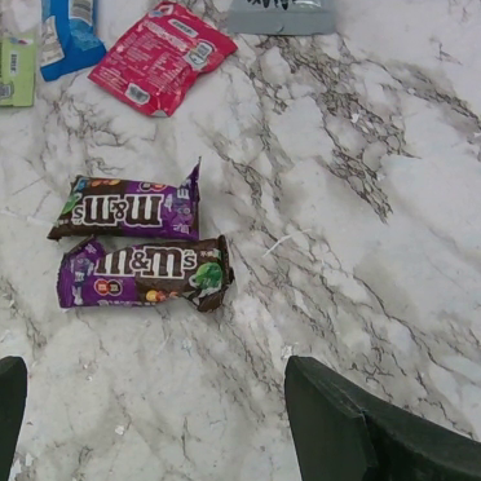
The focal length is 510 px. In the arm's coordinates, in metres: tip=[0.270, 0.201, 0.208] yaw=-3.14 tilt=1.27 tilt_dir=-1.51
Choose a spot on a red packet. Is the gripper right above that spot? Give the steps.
Red packet: at (171, 48)
Where the gripper would land: (222, 441)
Offset right in the image ≈ -0.027 m
Offset up in the image ≈ 0.327 m
Image right, in the arm's axes = (cos(yaw), sin(yaw)) = (cos(-3.14), sin(-3.14)) = (-1.000, -0.002)
Image up, in the arm's axes = (-sin(yaw), cos(yaw)) = (0.002, -1.000)
Move = offset right × image right + offset up × image up = -0.027 × (-1.000, -0.002) + 0.327 × (0.002, -1.000) = (0.028, -0.327) m
Goal = tip + move = (0.270, 0.201) + (0.028, -0.327) = (0.298, -0.126) m
Distance to move = √(0.028² + (-0.327)²) = 0.328 m
Lined up (within 0.02 m)? 0.328 ≥ 0.02, so no
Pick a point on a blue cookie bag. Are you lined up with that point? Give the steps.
Blue cookie bag: at (70, 45)
Where the gripper would land: (222, 441)
Offset right in the image ≈ -0.116 m
Offset up in the image ≈ 0.339 m
Image right, in the arm's axes = (cos(yaw), sin(yaw)) = (cos(-3.14), sin(-3.14)) = (-1.000, -0.002)
Image up, in the arm's axes = (-sin(yaw), cos(yaw)) = (0.002, -1.000)
Move = offset right × image right + offset up × image up = -0.116 × (-1.000, -0.002) + 0.339 × (0.002, -1.000) = (0.117, -0.339) m
Goal = tip + move = (0.270, 0.201) + (0.117, -0.339) = (0.387, -0.138) m
Distance to move = √(0.117² + (-0.339)²) = 0.359 m
Lined up (within 0.02 m)? 0.359 ≥ 0.02, so no
